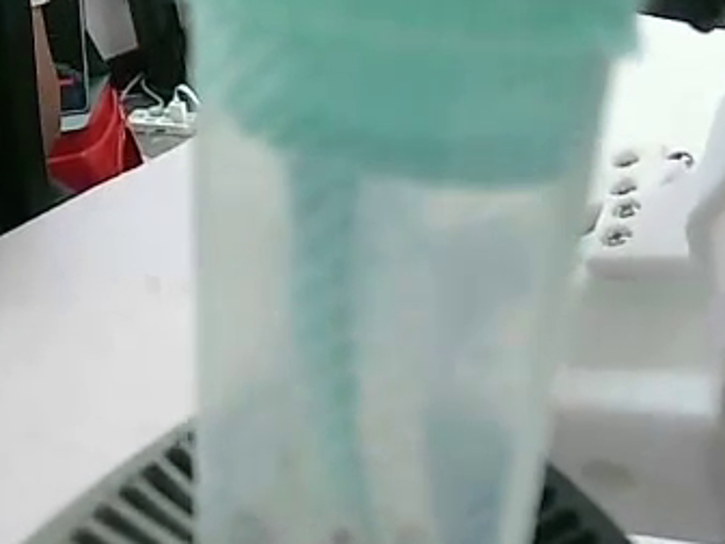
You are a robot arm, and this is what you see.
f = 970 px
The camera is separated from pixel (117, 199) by 62 centimetres.
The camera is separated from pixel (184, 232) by 57 centimetres.
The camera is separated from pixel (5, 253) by 59 centimetres.
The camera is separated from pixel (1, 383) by 49 centimetres.
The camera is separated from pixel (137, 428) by 44 centimetres.
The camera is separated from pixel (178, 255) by 55 centimetres.
